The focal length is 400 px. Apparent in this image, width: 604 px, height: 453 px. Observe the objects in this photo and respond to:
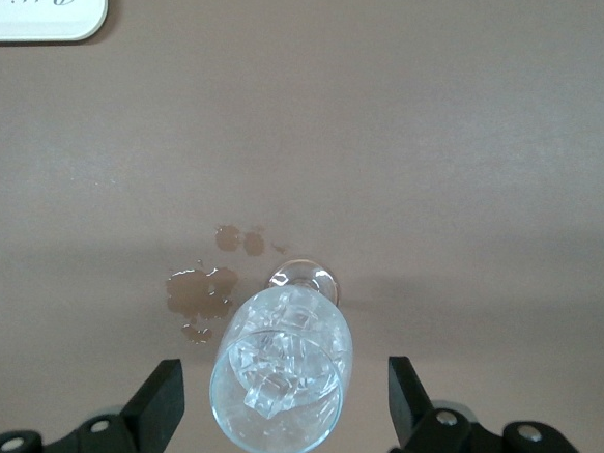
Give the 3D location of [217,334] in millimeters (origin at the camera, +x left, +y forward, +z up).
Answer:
(82, 392, -105)

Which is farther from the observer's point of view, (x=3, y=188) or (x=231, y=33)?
(x=3, y=188)

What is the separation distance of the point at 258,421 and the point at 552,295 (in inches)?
12.22

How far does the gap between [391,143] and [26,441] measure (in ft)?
1.088

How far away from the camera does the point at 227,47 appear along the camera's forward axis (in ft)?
1.218

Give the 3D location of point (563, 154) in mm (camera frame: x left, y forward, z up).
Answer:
(-238, 356, 65)

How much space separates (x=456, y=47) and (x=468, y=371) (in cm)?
30.2

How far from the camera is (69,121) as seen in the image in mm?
387

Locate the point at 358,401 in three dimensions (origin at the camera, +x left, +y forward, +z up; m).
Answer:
(-0.055, 0.387, -0.170)

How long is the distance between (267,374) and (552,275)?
0.977 ft

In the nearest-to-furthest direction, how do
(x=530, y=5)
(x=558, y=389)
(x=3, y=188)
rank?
(x=530, y=5)
(x=558, y=389)
(x=3, y=188)

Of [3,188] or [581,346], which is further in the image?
[3,188]

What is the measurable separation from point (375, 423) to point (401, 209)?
20.9 centimetres

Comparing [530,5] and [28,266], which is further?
[28,266]

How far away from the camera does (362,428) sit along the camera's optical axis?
38.9cm

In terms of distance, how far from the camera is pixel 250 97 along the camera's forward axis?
37.3 centimetres

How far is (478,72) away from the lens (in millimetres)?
356

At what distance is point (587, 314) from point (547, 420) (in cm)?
10.8

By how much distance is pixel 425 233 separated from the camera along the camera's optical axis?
37.1cm

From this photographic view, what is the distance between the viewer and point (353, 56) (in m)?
0.364

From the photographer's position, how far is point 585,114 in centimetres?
35.2

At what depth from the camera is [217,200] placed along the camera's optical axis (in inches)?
15.06

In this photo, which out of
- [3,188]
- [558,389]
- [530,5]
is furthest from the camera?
[3,188]
